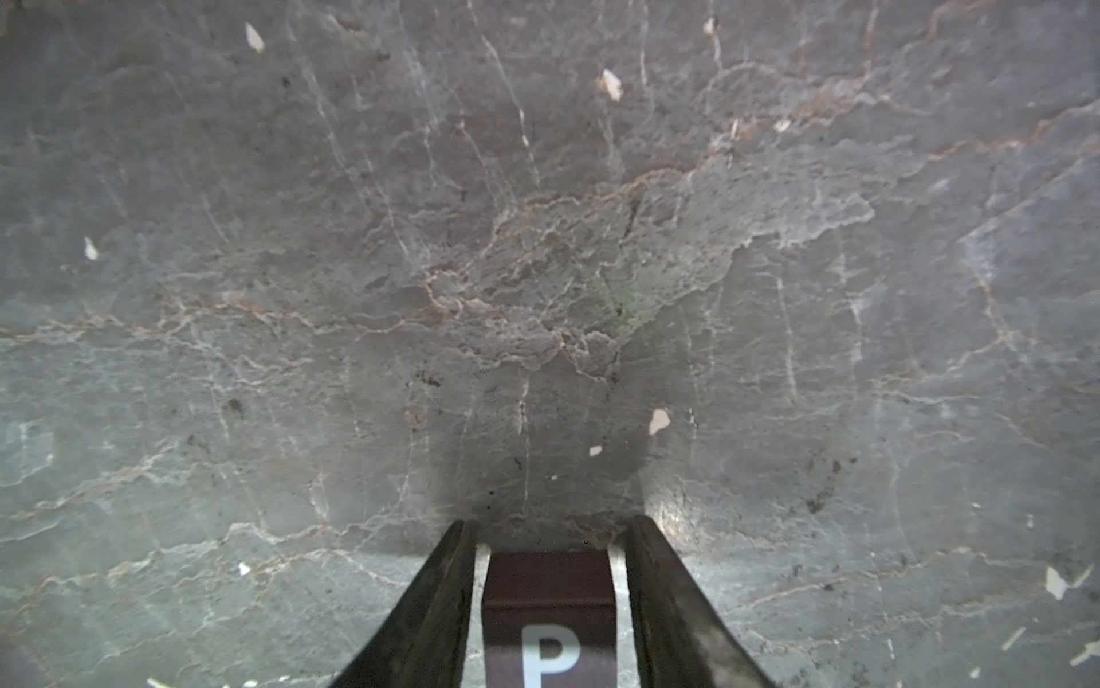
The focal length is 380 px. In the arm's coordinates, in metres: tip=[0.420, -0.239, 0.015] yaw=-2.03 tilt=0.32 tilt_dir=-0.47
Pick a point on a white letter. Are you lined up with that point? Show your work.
White letter: pixel (540, 632)
Where the gripper would land: (550, 545)
Offset right in the image ~ -0.003 m
Offset up in the image ~ -0.009 m
Image right, in the arm's axes = (cos(yaw), sin(yaw)) = (cos(-2.03), sin(-2.03)) = (-0.443, -0.896)
Image up, in the arm's axes = (-sin(yaw), cos(yaw)) = (0.896, -0.443)
Move = offset right * image right + offset up * image up = -0.003 * (-0.443, -0.896) + (-0.009) * (0.896, -0.443) = (-0.007, 0.007) m
Target = tip + move = (0.420, -0.239) + (-0.007, 0.007) = (0.413, -0.232) m
Distance to move = sqrt((-0.007)**2 + 0.007**2) = 0.010 m
Lined up (within 0.02 m)? 0.010 < 0.02, so yes
